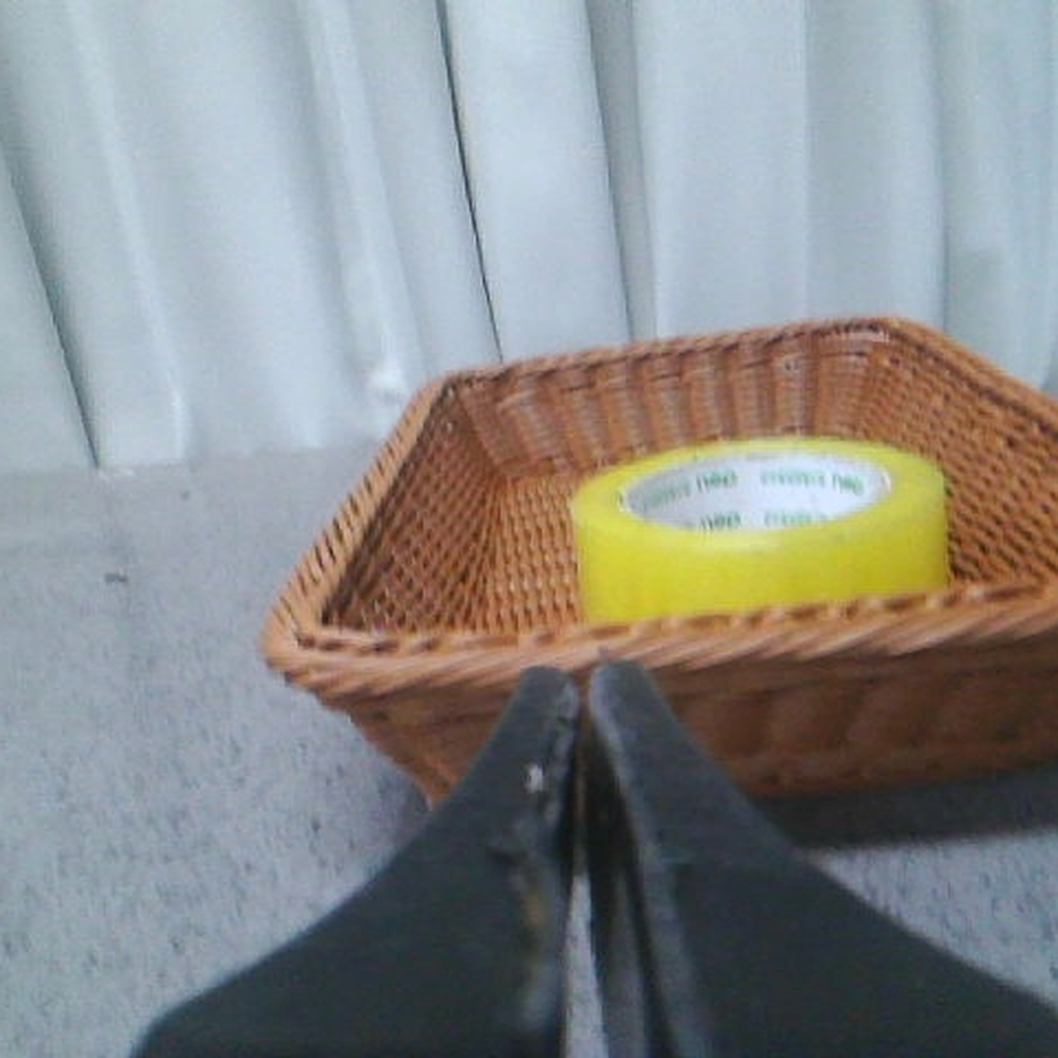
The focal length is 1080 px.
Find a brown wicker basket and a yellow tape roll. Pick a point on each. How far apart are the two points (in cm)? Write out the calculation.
Brown wicker basket: at (1001, 693), depth ≈ 24.9 cm
Yellow tape roll: at (845, 538), depth ≈ 27.8 cm
Gap across the image ≈ 4.4 cm
Depth gap = 27.8 − 24.9 = 2.9 cm
Straight-line distance = √(gap across the image² + depth gap²) = √(4.4² + 2.9²) = 5.3 cm
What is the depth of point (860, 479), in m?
0.336
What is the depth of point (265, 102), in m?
0.630
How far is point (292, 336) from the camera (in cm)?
67.6
